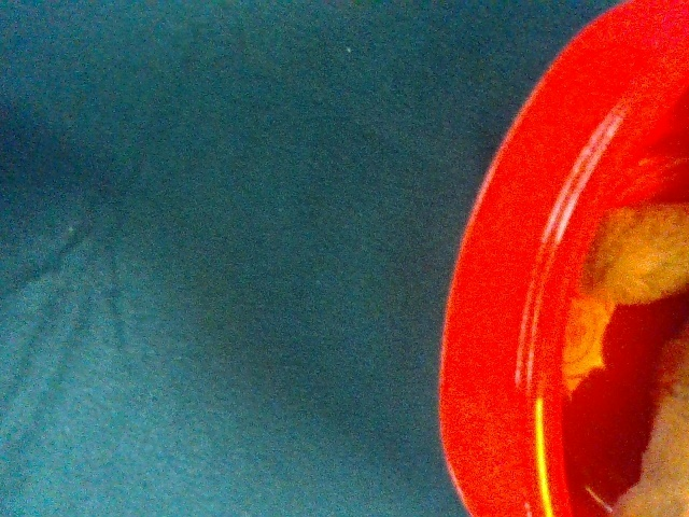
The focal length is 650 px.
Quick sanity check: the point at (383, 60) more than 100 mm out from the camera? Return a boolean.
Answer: True
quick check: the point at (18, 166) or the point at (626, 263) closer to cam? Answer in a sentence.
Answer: Looking at the point at (18, 166) and the point at (626, 263), the camera sits closer to the point at (626, 263).
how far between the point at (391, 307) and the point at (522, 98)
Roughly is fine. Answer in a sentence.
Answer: As the crow flies, the point at (391, 307) to the point at (522, 98) is 78 mm.
